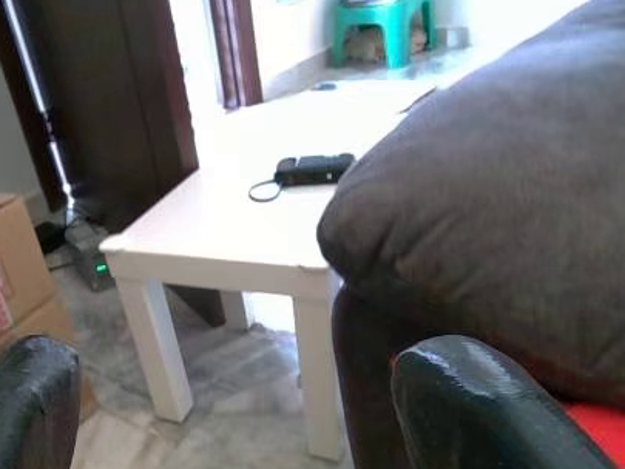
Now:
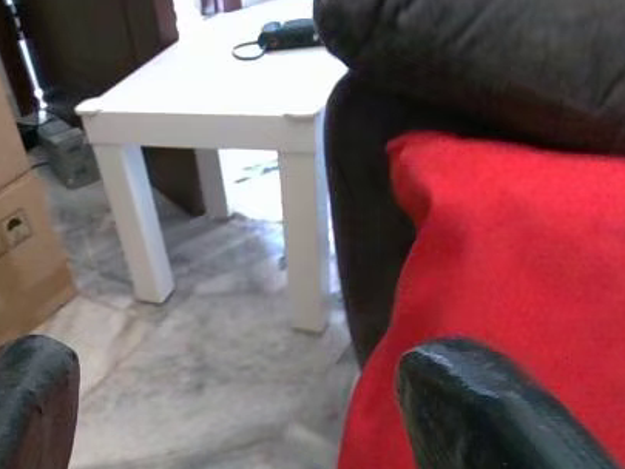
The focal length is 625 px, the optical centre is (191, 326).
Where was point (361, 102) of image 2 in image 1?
[366, 314]
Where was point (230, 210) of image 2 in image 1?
[250, 321]
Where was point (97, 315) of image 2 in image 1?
[118, 432]
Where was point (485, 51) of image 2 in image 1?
[478, 308]
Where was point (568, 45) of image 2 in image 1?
[555, 314]
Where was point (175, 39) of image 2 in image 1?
[195, 167]
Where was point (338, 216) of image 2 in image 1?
[347, 403]
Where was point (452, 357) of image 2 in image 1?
on the gripper
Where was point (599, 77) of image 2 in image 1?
[587, 345]
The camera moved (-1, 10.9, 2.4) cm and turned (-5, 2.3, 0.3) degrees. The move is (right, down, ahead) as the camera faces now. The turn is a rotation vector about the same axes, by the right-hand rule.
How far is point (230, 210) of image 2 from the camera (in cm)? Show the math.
Same point in image 1: (250, 321)
Lens distortion: small
With the camera's turn undone = (250, 321) rotated by (5, -2.3, -0.3) degrees = (225, 266)
Disparity in y = 266 - 210 = 56 px
Pixels from centre = 266 - 326 = -60 px
Depth = (focal length × move down - pixels from centre × move ahead) / disparity = (625 × 10.9 - (-60) × 2.4) / 56 = (6812.5 - (-144)) / 56 = 6956.5 / 56 = 124.2 cm
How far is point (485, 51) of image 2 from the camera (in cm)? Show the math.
Same point in image 1: (478, 308)
Lens distortion: small
With the camera's turn undone = (478, 308) rotated by (5, -2.3, -0.3) degrees = (450, 252)
Disparity in y = 252 - 51 = 201 px
Pixels from centre = 252 - 326 = -74 px
Depth = (focal length × move down - pixels from centre × move ahead) / disparity = (625 × 10.9 - (-74) × 2.4) / 201 = (6812.5 - (-177.6)) / 201 = 6990.1 / 201 = 34.8 cm
